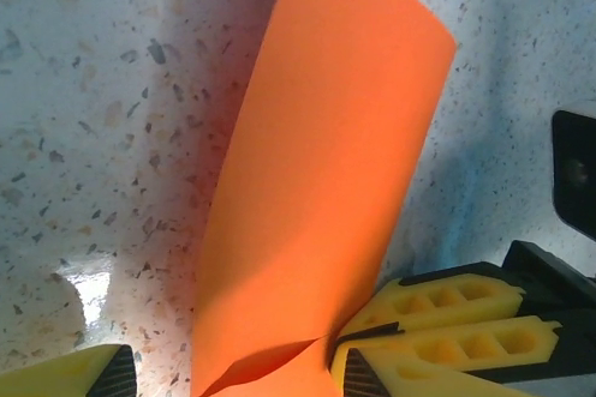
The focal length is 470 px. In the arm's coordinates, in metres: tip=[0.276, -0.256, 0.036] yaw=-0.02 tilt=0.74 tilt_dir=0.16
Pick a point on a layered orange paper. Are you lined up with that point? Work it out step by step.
Layered orange paper: at (351, 70)
Spot straight below the gripper: (167, 311)
Offset right in the image ~ 0.051 m
Offset up in the image ~ 0.054 m
Image right, in the arm's axes = (cos(yaw), sin(yaw)) = (cos(-0.02), sin(-0.02)) = (1.000, -0.020)
Image up, in the arm's axes = (-sin(yaw), cos(yaw)) = (0.020, 1.000)
Move = offset right * image right + offset up * image up = 0.051 * (1.000, -0.020) + 0.054 * (0.020, 1.000) = (0.052, 0.053) m
Target = tip + move = (0.276, -0.256) + (0.052, 0.053) = (0.328, -0.203) m
Length of the move = sqrt(0.052**2 + 0.053**2) = 0.074 m
Lined up (within 0.02 m)? 0.074 >= 0.02, so no
